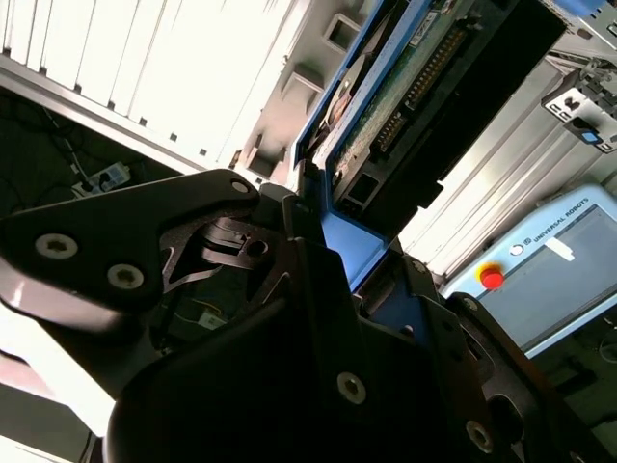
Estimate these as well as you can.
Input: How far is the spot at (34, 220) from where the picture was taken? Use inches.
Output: Looks like 2.7 in.
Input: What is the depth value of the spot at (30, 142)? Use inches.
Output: Maybe 52.5 in.
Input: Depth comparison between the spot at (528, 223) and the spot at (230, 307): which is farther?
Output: Farther: the spot at (230, 307)
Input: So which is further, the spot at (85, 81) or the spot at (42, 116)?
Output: The spot at (42, 116) lies farther out.
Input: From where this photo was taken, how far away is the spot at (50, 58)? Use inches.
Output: Estimated at 16.8 in.
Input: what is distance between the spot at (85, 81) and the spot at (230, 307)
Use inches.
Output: Looks like 52.8 in.
